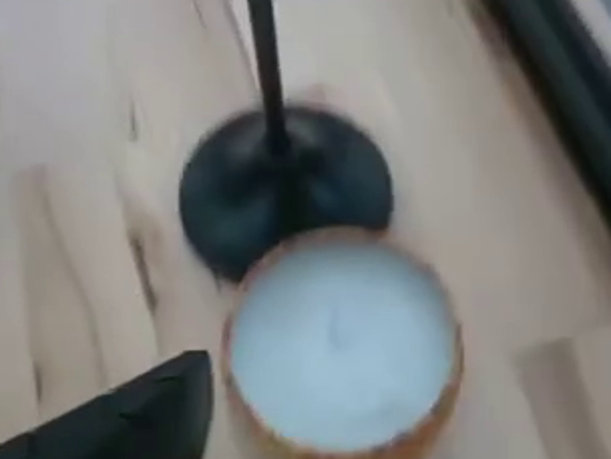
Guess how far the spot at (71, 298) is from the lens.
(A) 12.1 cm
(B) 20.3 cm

B

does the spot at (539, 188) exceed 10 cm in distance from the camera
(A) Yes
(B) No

A

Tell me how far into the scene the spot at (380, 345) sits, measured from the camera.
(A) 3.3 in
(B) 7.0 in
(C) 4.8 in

B

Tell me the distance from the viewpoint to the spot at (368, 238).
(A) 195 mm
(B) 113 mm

A

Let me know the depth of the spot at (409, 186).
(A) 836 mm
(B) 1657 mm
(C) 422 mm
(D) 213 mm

D

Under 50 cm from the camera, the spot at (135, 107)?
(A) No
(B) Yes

B

